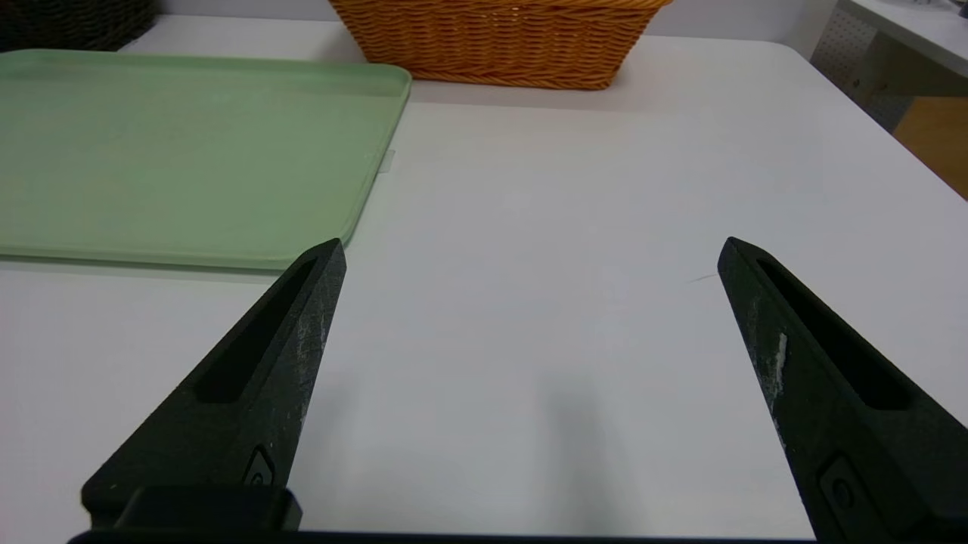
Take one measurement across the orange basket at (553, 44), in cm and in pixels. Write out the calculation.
True span ≈ 23.4 cm
Edges: (358, 44), (634, 44)
Span in the image = 634 - 358 = 276 px
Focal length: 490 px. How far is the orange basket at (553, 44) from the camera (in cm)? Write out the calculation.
Distance = focal length * true span / span in the image = 490 * 23.4 / 276 = 41.5 cm
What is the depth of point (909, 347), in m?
0.237
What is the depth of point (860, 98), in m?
0.791
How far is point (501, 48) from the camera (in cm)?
41.2
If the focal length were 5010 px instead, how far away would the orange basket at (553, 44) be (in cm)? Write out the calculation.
Distance = focal length * true span / span in the image = 5010 * 23.4 / 276 = 424.8 cm
